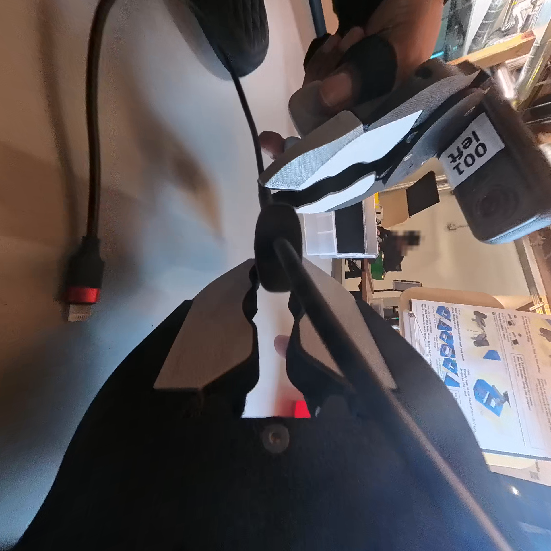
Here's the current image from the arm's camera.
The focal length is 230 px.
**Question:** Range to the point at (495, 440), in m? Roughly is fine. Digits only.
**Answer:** 0.44

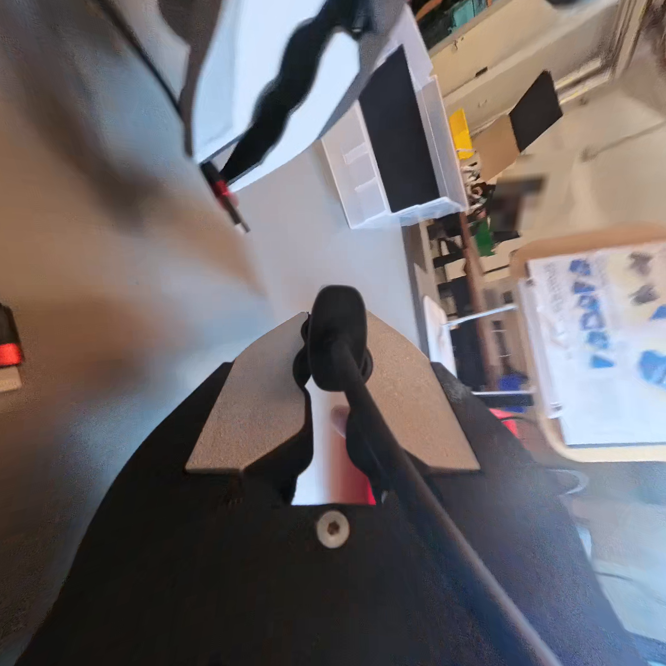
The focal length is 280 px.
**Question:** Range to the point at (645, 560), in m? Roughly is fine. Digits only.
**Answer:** 2.88

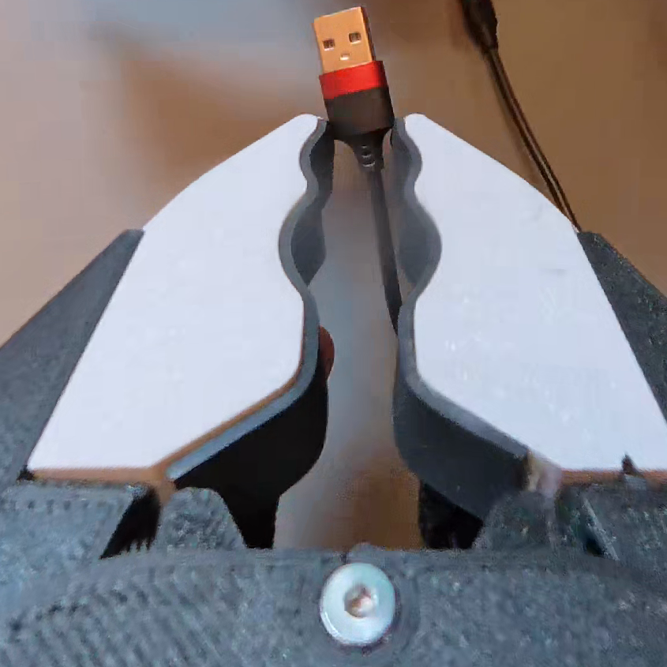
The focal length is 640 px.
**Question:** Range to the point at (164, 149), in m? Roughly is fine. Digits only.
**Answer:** 0.16

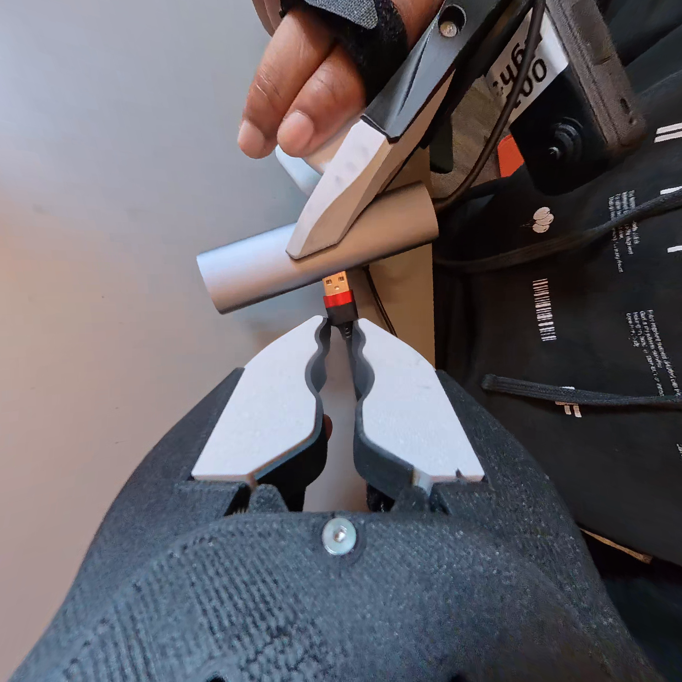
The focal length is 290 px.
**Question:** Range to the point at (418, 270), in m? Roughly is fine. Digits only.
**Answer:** 0.25

